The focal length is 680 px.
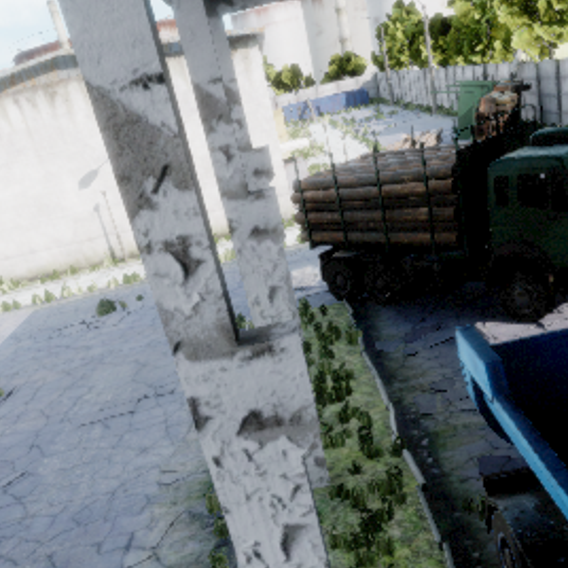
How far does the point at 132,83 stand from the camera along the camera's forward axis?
3655mm

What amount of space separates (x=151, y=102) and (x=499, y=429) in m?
5.83

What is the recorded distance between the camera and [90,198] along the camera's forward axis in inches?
1308

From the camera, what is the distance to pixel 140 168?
375 cm

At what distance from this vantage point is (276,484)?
4.27 m

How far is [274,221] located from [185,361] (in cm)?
604

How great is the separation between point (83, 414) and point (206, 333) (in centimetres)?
1347

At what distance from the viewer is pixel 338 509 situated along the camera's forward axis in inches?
406

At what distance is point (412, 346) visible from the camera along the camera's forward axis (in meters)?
16.0

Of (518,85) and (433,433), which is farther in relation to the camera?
(518,85)

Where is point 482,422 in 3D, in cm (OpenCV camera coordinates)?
(360, 255, 1193)

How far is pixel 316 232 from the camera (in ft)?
65.6

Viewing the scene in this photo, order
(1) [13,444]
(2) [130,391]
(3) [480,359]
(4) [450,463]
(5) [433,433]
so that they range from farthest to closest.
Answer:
1. (2) [130,391]
2. (1) [13,444]
3. (5) [433,433]
4. (4) [450,463]
5. (3) [480,359]

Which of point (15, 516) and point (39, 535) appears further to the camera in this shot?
point (15, 516)

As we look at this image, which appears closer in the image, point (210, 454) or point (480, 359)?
point (210, 454)

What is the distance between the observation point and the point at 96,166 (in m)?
32.9

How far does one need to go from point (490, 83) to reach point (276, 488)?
141 feet

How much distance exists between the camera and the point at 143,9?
358 centimetres

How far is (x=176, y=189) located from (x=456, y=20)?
6823 centimetres

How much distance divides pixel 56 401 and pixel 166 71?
15511 mm

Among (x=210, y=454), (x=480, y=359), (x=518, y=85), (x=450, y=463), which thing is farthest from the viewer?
(x=518, y=85)

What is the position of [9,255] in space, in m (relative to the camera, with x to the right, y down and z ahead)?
(-13.05, -1.02, 33.77)

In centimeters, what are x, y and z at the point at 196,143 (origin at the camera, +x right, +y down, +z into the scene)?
(-392, -596, 3278)
